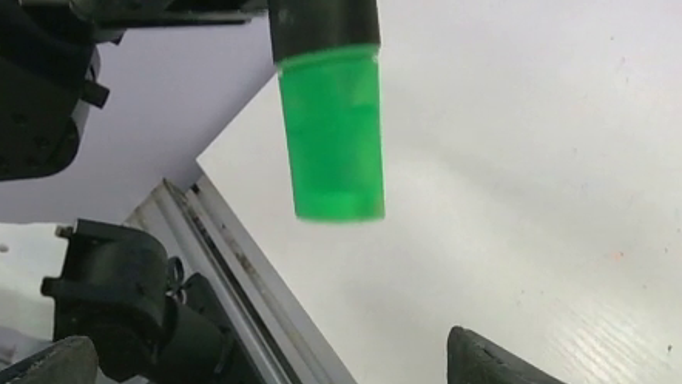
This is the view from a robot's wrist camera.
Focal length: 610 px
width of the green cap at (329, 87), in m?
roughly 0.019 metres
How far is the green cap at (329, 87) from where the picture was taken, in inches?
About 4.5 inches.
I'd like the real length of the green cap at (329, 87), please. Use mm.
close to 32 millimetres
